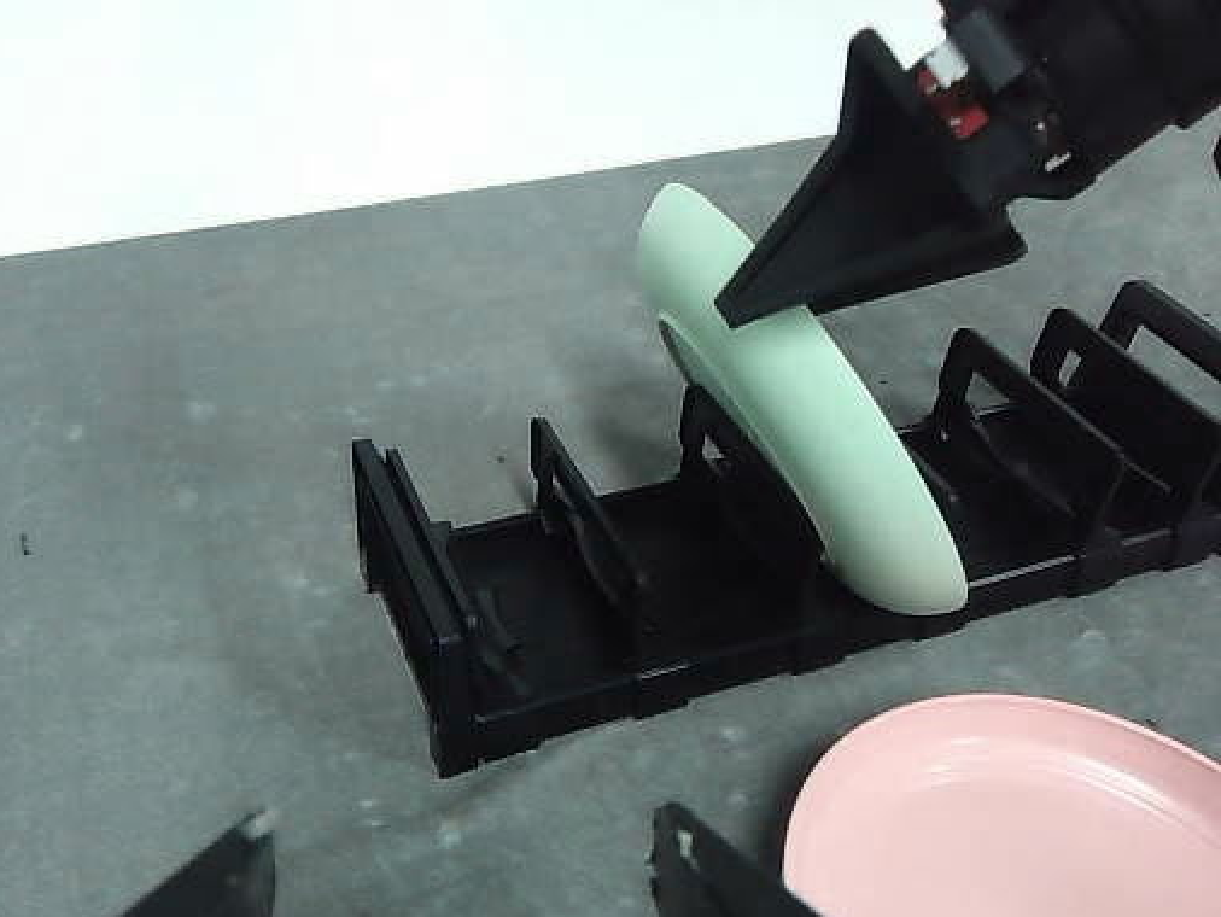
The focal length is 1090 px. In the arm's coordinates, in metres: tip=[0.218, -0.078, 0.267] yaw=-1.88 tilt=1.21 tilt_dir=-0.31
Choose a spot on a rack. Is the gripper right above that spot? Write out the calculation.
Rack: pixel (643, 592)
Going straight down, the gripper lands: below the picture
Offset right in the picture ≈ 0.063 m
Offset up in the picture ≈ 0.232 m
Picture right, in the arm's axes = (cos(yaw), sin(yaw)) = (cos(-1.88), sin(-1.88)) = (-0.304, -0.953)
Picture up, in the arm's axes = (-sin(yaw), cos(yaw)) = (0.953, -0.304)
Move = offset right × picture right + offset up × picture up = 0.063 × (-0.304, -0.953) + 0.232 × (0.953, -0.304) = (0.202, -0.131) m
Target = tip + move = (0.218, -0.078) + (0.202, -0.131) = (0.420, -0.209) m
Distance to move = √(0.202² + (-0.131)²) = 0.241 m
Lined up (within 0.02 m)? 0.241 ≥ 0.02, so no
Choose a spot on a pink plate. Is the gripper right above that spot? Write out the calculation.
Pink plate: pixel (1029, 833)
Going straight down, the gripper lands: below the picture
Offset right in the picture ≈ 0.201 m
Offset up in the picture ≈ 0.167 m
Picture right, in the arm's axes = (cos(yaw), sin(yaw)) = (cos(-1.88), sin(-1.88)) = (-0.304, -0.953)
Picture up, in the arm's axes = (-sin(yaw), cos(yaw)) = (0.953, -0.304)
Move = offset right × picture right + offset up × picture up = 0.201 × (-0.304, -0.953) + 0.167 × (0.953, -0.304) = (0.098, -0.242) m
Target = tip + move = (0.218, -0.078) + (0.098, -0.242) = (0.316, -0.320) m
Distance to move = √(0.098² + (-0.242)²) = 0.261 m
Lined up (within 0.02 m)? 0.261 ≥ 0.02, so no
